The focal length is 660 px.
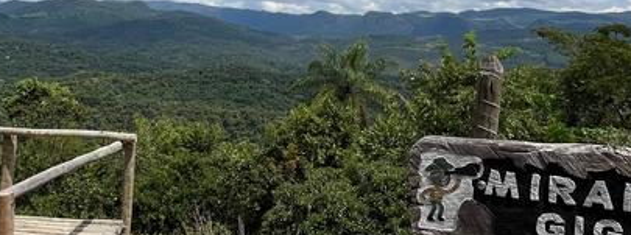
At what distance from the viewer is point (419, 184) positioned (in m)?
3.07

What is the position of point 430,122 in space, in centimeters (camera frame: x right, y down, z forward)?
(265, 10, 1581)

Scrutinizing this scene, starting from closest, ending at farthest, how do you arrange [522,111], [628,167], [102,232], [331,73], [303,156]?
[628,167] → [102,232] → [522,111] → [303,156] → [331,73]

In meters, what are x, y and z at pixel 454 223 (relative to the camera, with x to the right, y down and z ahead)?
(0.61, 0.47, 3.04)

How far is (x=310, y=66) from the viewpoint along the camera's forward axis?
109 feet

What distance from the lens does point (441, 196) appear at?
3048mm

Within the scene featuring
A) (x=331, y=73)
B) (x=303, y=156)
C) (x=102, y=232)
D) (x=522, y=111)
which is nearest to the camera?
(x=102, y=232)

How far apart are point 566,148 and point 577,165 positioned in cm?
8

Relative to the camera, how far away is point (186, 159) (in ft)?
63.5

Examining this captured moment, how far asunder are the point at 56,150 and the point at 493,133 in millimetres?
20007

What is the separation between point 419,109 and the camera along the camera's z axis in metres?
16.7

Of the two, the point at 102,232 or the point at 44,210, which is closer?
the point at 102,232

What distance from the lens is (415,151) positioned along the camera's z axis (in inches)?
120

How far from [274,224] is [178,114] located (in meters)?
56.5

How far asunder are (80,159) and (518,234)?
2.91 m

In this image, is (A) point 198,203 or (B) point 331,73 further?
(B) point 331,73

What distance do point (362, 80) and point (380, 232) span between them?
20806mm

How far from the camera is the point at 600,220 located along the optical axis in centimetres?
287

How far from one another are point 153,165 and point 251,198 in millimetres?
3714

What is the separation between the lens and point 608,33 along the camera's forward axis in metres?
25.7

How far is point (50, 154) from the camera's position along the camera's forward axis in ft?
66.3

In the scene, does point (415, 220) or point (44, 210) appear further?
point (44, 210)

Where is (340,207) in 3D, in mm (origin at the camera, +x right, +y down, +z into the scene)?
(400, 1578, 11738)
